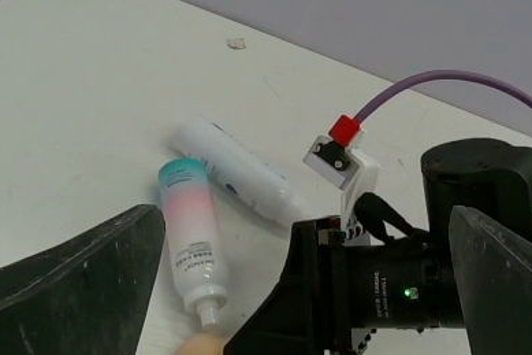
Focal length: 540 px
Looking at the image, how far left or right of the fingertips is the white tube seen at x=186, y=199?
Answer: Measured left/right from the fingertips, the white tube seen at x=186, y=199 sits 11.5 centimeters left.
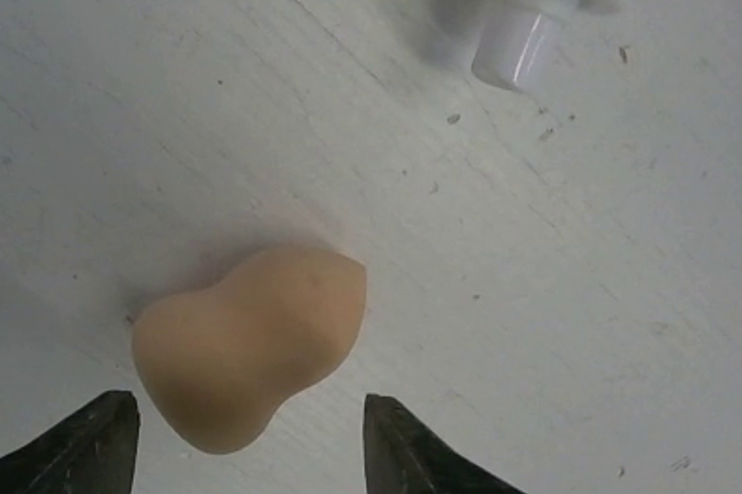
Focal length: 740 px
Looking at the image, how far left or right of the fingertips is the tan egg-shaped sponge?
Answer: Measured left/right from the fingertips, the tan egg-shaped sponge sits 0.5 centimeters left.
